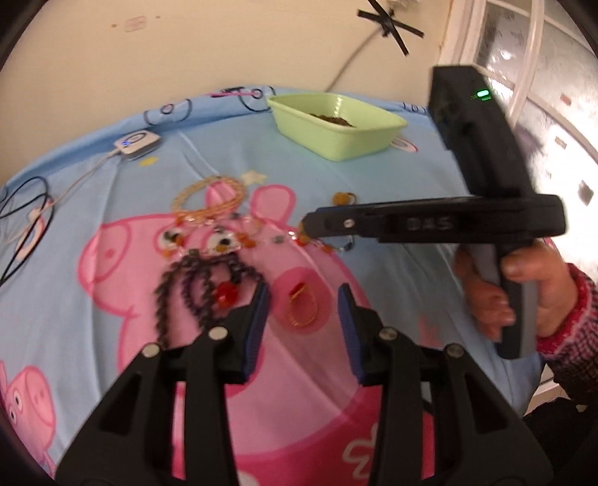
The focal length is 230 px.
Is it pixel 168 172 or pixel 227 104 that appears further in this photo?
pixel 227 104

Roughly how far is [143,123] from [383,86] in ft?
1.77

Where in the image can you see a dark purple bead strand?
(194, 284)

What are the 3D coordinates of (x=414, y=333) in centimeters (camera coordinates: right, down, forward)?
(7.9, 6.7, 13.9)

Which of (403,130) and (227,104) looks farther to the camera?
(403,130)

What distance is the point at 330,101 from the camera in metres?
0.37

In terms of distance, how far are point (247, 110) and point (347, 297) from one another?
366mm

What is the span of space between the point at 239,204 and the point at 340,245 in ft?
0.32

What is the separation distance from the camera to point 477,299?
0.11 metres

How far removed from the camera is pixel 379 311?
0.487ft

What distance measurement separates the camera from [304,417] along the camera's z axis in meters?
0.10

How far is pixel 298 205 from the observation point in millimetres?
211

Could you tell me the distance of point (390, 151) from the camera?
1.085 feet

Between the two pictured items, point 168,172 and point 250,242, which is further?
point 168,172

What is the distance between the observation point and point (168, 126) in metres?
0.29

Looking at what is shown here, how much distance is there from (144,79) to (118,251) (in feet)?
1.00

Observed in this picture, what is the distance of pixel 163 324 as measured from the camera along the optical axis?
0.393 feet

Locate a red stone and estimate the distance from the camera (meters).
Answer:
(227, 294), 0.137 meters

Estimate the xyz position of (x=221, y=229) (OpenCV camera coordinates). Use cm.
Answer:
(-6.5, -0.7, 18.0)
